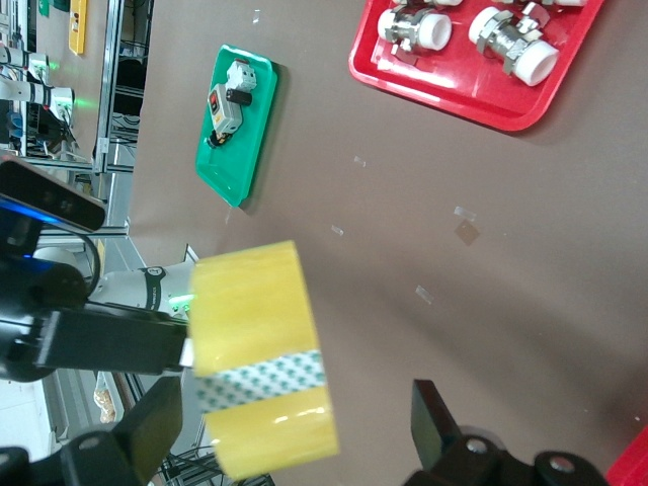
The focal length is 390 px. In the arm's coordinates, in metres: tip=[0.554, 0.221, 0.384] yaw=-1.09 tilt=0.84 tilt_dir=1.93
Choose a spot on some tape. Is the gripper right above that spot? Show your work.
Tape: pixel (291, 374)
Spot straight below the gripper: (578, 288)
Gap right in the picture ≈ -0.045 m
Gap up in the picture ≈ -0.014 m
Picture right, in the arm's axes = (cos(yaw), sin(yaw)) = (cos(-1.09), sin(-1.09)) = (0.462, -0.887)
Picture up, in the arm's axes = (-sin(yaw), cos(yaw)) = (0.887, 0.462)
Move = gap right * picture right + gap up * picture up = -0.045 * (0.462, -0.887) + (-0.014) * (0.887, 0.462) = (-0.033, 0.033) m
Goal = tip + move = (0.554, 0.221) + (-0.033, 0.033) = (0.521, 0.254) m
Distance to move = sqrt((-0.033)^2 + 0.033^2) = 0.047 m
Lined up (within 0.02 m)? 0.047 >= 0.02, so no
